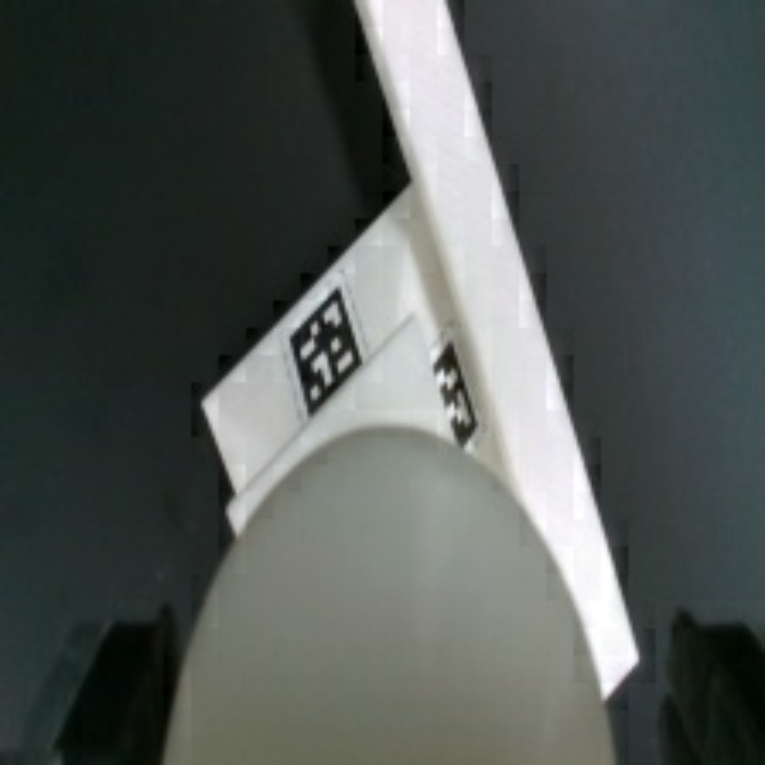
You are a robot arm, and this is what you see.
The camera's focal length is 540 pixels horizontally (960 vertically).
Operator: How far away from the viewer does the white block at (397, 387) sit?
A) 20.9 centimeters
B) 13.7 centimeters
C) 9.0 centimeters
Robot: B)
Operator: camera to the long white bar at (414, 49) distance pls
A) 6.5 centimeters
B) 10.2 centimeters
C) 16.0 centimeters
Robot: C)
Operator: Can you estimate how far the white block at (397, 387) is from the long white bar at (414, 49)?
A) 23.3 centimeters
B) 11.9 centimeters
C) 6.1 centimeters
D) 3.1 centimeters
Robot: C)
